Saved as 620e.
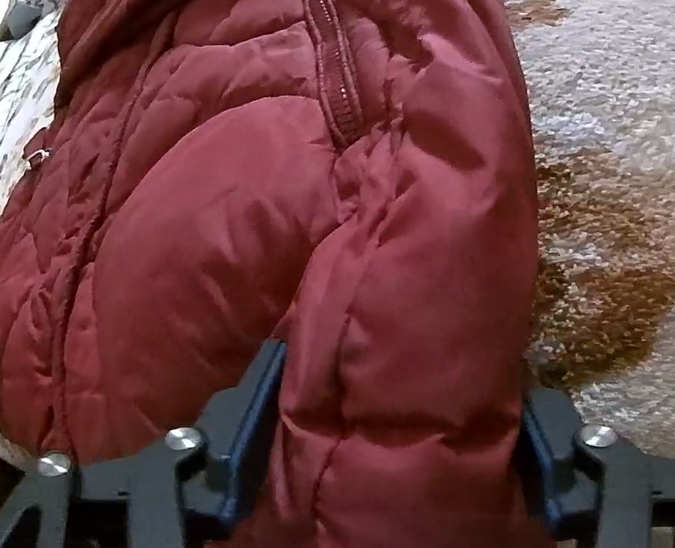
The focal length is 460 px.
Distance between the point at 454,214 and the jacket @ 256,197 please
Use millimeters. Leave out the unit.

72

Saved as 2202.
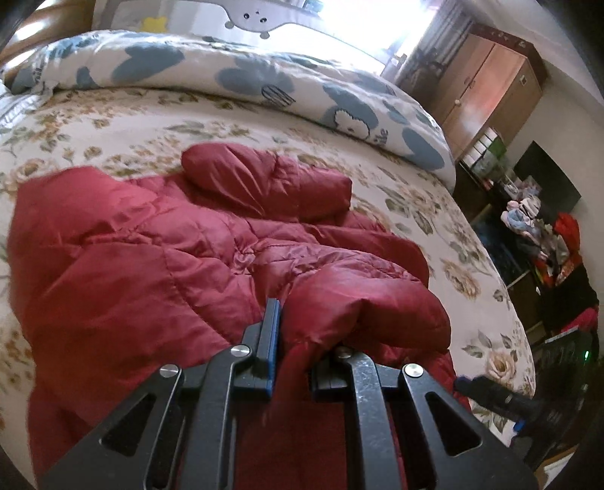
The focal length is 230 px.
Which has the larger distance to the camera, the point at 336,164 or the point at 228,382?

point at 336,164

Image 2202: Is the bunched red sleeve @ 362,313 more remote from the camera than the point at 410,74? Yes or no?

no

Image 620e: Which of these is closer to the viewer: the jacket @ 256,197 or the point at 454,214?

point at 454,214

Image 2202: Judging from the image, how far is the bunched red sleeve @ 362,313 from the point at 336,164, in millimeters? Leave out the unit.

503

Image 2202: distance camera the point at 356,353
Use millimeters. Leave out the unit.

77

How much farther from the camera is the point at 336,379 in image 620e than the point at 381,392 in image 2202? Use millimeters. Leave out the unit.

41

